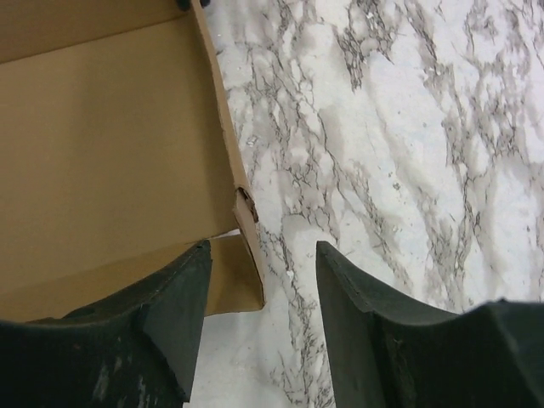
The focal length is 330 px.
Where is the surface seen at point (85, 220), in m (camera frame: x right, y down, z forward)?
(-0.128, 0.010, 0.224)

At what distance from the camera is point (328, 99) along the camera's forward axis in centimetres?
32.5

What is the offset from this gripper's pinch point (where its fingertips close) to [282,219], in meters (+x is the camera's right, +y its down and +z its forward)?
(0.013, -0.008, 0.147)

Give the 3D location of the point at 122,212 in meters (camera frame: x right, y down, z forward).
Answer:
(-0.103, 0.004, 0.225)

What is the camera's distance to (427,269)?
314 mm

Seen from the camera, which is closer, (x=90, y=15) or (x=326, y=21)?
(x=90, y=15)

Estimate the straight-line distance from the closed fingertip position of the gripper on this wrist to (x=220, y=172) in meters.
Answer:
0.097

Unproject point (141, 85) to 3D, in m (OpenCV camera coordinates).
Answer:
(-0.101, -0.091, 0.250)

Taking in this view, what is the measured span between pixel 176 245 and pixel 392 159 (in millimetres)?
222

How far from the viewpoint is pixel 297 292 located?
28.8 centimetres

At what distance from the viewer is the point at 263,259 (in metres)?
0.287

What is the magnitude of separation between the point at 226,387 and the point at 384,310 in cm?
23.7

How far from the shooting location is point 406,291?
0.307 meters

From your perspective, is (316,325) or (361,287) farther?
(316,325)

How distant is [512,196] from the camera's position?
345 millimetres

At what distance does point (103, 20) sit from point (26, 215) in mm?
154

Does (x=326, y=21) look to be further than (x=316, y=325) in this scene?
Yes

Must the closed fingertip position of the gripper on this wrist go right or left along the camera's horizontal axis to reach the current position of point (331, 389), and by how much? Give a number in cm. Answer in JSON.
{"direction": "right", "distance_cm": 2.3}

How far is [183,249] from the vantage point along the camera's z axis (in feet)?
0.709

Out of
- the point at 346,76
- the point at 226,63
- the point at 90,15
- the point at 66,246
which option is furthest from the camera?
the point at 346,76

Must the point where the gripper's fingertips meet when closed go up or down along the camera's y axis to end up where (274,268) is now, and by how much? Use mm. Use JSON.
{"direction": "down", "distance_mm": 34}

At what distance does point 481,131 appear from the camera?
352mm

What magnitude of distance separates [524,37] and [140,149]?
0.442 m

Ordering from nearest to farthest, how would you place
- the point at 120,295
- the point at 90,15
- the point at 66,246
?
the point at 120,295 < the point at 66,246 < the point at 90,15

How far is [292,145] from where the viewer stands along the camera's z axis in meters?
0.310

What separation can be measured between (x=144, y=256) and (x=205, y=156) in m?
0.078

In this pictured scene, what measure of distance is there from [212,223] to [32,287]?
0.122m
